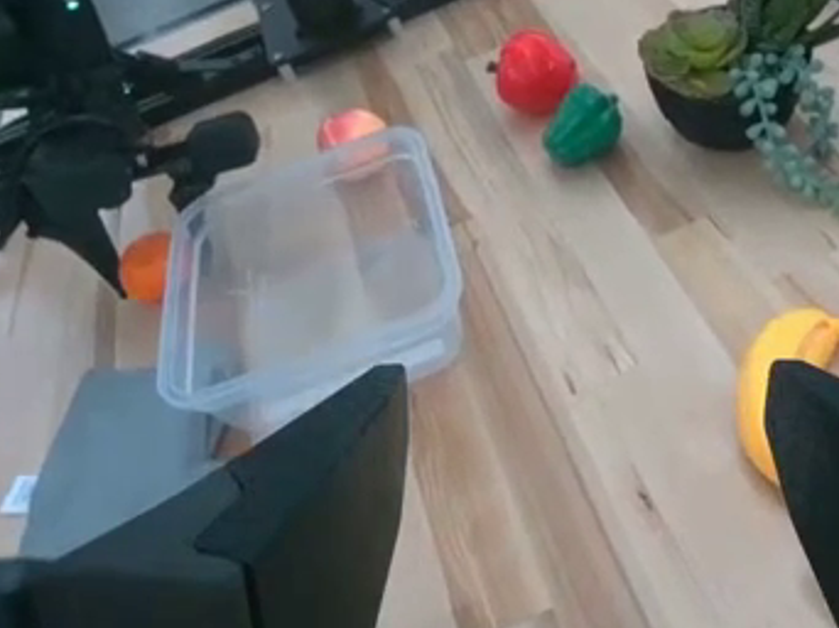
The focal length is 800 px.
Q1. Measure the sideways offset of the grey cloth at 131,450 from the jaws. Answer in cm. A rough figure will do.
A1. 23 cm to the left or so.

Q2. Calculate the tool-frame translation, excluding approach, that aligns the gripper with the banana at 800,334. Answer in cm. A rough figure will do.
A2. The in-plane displacement from the gripper axis to the banana at 800,334 amounts to 13 cm to the right and 11 cm down.

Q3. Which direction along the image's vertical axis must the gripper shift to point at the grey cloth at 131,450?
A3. Go down.

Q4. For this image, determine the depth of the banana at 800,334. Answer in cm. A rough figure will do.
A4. The camera is 38 cm from the banana at 800,334.

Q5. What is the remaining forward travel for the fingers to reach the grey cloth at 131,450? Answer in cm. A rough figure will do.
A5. The grey cloth at 131,450 is 28 cm ahead.

